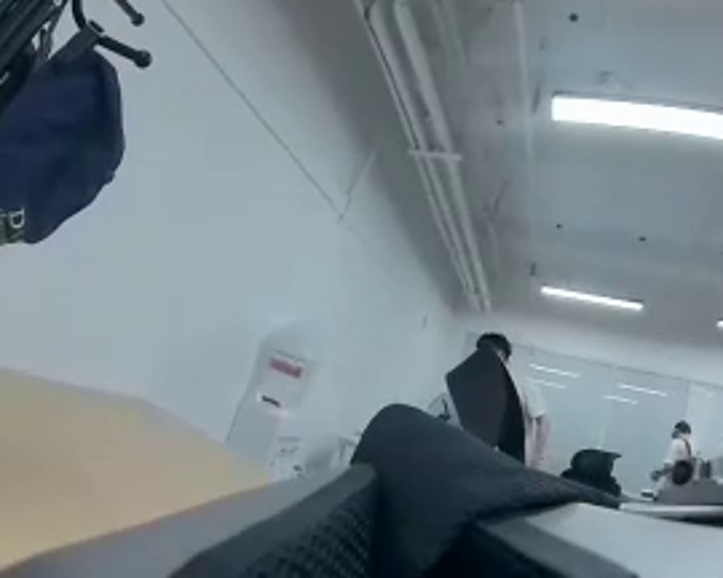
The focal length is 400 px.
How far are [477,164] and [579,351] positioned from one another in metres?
3.214

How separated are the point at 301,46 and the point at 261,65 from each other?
37.6 centimetres

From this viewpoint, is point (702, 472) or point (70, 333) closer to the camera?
point (702, 472)

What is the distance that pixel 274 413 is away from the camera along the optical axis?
2.154 meters

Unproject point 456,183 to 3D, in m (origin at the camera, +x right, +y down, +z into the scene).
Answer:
(0.758, -0.843, 3.093)

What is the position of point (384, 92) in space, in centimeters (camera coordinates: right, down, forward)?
(17.2, -156.0, 297.4)

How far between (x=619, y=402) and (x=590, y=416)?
45.1 cm

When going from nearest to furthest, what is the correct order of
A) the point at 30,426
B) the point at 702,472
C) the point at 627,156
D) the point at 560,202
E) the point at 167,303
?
the point at 702,472 → the point at 30,426 → the point at 167,303 → the point at 627,156 → the point at 560,202

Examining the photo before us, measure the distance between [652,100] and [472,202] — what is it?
7.964ft

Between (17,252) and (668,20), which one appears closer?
(17,252)

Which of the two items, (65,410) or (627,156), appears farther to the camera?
(627,156)

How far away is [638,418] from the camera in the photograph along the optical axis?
462.3 cm

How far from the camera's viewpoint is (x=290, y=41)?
1.977 meters

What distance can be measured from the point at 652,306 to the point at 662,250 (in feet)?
4.515

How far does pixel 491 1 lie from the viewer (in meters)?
2.367

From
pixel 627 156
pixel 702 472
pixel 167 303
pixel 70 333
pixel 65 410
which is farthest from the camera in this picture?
pixel 627 156

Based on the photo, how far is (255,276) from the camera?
2.149 m

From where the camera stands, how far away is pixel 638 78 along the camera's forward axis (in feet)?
7.960

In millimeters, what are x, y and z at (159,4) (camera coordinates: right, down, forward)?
(-805, -1101, 1278)

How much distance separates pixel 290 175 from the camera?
223.7 cm

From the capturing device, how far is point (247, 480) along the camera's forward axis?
115.3 cm

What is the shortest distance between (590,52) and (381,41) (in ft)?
5.551

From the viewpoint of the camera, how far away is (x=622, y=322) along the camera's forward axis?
207.49 inches
